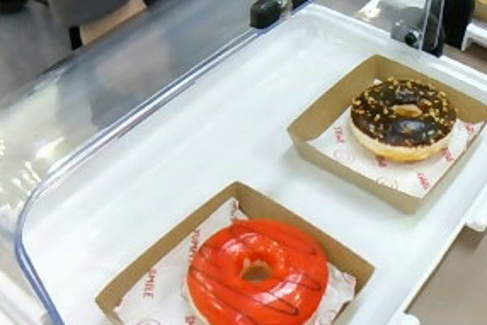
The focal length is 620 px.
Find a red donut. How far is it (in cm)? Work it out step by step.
Position in the image: (256, 279)
Edge pixels: (197, 253), (317, 306)
Size in pixels = √((317 - 197)² + (306 - 253)²) = 131 px
Actual size ≈ 8.9 cm
Distance = focal length × actual size / size in pixels = 620 × 8.9 / 131 = 42.1 cm
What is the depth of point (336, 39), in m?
0.640
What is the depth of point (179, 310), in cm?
41.4
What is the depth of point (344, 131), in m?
0.544
